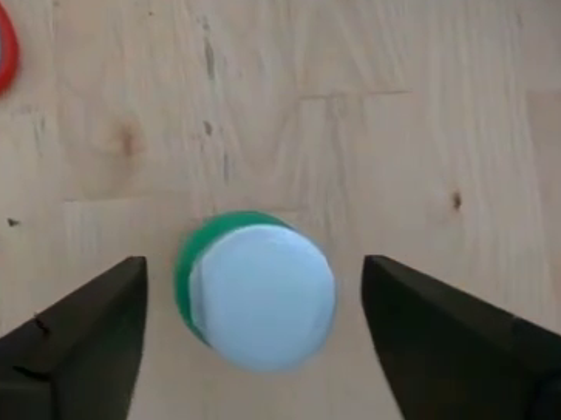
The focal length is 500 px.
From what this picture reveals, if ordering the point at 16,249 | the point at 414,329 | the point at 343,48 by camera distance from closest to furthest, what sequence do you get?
the point at 414,329 → the point at 16,249 → the point at 343,48

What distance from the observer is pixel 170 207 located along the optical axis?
18.7cm

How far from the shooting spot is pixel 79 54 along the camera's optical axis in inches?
7.16

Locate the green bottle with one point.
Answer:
[258,292]

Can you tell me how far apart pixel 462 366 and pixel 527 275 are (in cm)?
15.3

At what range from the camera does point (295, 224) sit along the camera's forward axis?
19.6 cm

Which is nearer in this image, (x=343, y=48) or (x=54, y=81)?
(x=54, y=81)

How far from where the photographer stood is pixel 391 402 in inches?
7.92

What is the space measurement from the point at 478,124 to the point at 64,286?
0.571 feet

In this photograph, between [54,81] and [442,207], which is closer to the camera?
[54,81]

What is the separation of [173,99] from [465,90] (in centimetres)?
11.7

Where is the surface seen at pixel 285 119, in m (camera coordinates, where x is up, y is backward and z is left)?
(0.035, -0.196, -0.001)

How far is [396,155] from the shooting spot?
0.204 meters

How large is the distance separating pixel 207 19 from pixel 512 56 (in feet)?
0.407

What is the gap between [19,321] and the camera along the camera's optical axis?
176mm

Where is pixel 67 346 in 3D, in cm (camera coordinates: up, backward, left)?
(-1.8, -6.2, 2.8)

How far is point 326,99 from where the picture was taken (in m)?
0.200

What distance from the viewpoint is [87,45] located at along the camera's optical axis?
0.599ft
